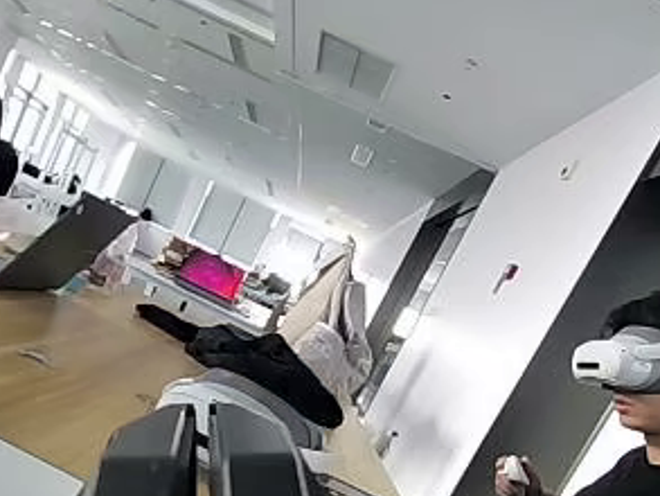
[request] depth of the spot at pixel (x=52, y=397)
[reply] 66.4 cm, roughly.
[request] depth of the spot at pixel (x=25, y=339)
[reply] 81.4 cm, roughly.
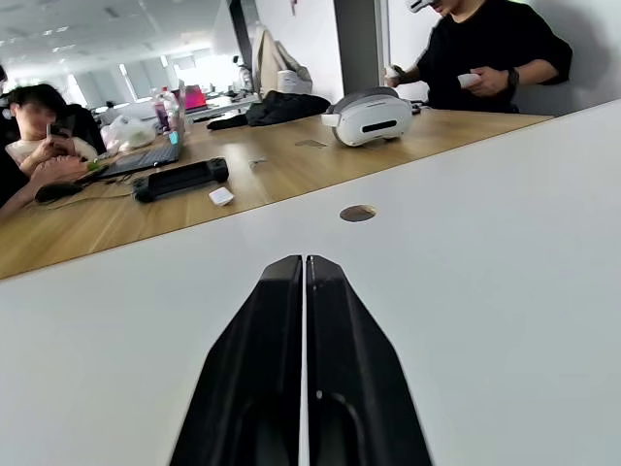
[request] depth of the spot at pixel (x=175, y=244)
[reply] 44.3 cm, roughly.
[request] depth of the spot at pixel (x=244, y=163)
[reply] 80.2 cm, roughly.
